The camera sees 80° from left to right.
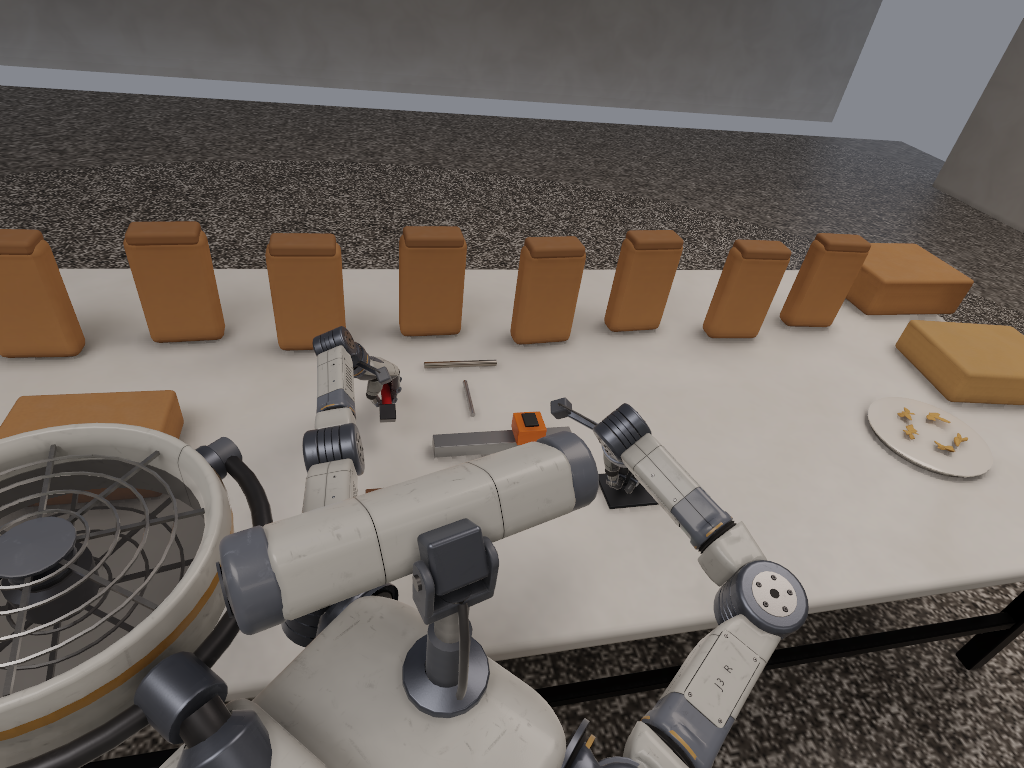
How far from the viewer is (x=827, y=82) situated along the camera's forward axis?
7271mm

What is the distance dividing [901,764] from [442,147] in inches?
192.73

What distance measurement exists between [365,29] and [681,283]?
5.405 m

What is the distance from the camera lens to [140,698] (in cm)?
42.5

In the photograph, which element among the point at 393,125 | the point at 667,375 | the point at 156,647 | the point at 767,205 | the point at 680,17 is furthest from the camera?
the point at 680,17

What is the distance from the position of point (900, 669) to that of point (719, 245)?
2969 millimetres

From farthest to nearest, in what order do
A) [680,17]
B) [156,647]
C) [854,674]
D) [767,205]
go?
[680,17] → [767,205] → [854,674] → [156,647]

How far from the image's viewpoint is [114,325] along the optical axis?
1489mm

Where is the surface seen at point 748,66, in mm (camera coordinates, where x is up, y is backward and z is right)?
(3614, -6956, 2692)

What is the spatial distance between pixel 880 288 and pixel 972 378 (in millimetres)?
441

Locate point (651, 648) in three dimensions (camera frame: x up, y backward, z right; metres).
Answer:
(-0.772, -1.783, 0.407)

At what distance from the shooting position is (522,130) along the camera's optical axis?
5796 millimetres

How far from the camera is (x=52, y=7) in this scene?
5.360m

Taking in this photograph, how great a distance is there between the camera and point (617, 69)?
667.8 centimetres

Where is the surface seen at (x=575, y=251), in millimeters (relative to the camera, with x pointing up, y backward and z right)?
(320, -1475, 153)

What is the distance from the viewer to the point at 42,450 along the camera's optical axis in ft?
1.894

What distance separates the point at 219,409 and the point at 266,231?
2592 mm

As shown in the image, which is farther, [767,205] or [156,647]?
[767,205]

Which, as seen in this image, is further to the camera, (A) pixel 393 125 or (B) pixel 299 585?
(A) pixel 393 125

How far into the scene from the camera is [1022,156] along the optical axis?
16.650 feet

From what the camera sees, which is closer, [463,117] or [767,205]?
[767,205]

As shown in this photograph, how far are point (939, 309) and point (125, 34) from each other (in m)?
6.773

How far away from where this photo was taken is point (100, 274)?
5.447 feet
